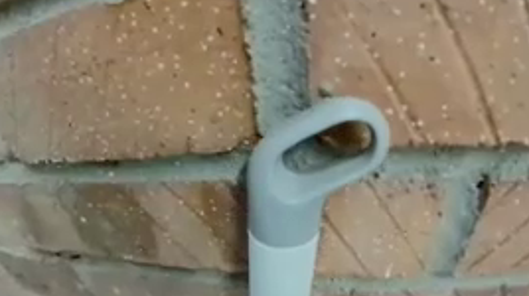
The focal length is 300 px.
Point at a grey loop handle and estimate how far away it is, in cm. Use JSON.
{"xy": [285, 200], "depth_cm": 7.0}
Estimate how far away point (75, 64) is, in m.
0.081
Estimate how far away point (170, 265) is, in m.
0.134
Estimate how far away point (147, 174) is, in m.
0.103
